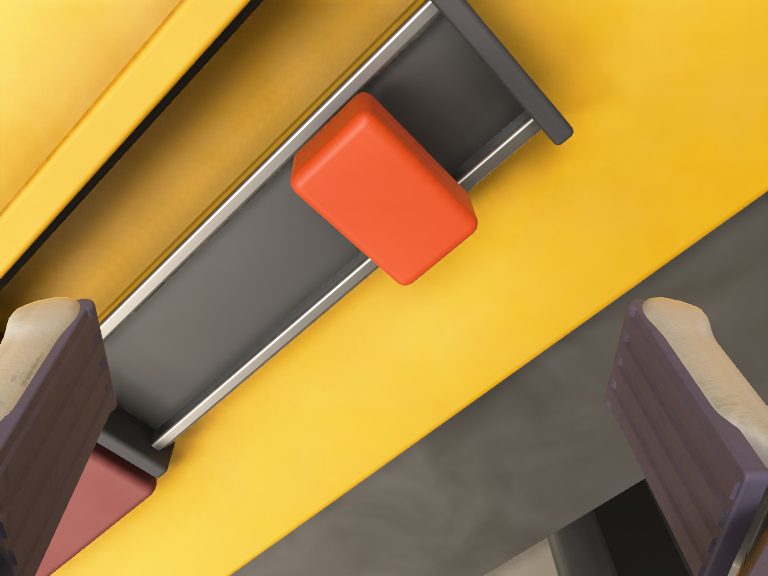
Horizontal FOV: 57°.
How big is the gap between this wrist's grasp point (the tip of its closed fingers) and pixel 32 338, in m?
0.057

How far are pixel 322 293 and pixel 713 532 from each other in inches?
7.78

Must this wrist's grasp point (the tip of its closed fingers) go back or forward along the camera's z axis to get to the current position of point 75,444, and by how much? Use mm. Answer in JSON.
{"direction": "back", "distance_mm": 18}

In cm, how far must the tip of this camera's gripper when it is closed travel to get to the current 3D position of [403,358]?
19.5

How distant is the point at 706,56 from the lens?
261mm

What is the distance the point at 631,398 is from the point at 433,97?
153 millimetres

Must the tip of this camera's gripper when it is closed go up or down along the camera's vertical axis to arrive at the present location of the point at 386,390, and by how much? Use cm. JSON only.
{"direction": "down", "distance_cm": 3.7}

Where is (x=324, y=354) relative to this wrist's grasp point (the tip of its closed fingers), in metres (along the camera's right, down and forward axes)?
(-0.024, 0.019, 0.190)

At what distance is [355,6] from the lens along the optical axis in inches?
9.72

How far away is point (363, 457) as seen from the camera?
14.22 inches

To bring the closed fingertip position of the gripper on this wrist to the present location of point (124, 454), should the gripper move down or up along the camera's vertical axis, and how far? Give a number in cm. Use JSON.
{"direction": "down", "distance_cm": 6.1}

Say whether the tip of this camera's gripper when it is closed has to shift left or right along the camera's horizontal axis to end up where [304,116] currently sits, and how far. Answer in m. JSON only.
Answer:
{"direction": "left", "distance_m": 0.024}

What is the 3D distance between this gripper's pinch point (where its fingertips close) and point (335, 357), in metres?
0.193

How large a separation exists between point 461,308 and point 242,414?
118 mm

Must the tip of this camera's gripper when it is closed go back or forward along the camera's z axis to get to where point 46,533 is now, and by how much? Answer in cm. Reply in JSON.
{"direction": "back", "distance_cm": 2.9}

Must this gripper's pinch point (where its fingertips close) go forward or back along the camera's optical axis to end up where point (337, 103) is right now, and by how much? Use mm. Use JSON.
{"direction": "forward", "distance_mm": 105}

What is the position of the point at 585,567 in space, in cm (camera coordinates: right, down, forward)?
(29.3, 40.6, 103.2)

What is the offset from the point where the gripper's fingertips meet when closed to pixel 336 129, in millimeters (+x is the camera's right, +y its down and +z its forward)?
(-11, -60, 80)

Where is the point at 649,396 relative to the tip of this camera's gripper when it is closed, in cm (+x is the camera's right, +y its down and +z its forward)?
(4.9, 0.7, -1.4)

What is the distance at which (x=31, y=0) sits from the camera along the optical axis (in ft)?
0.791
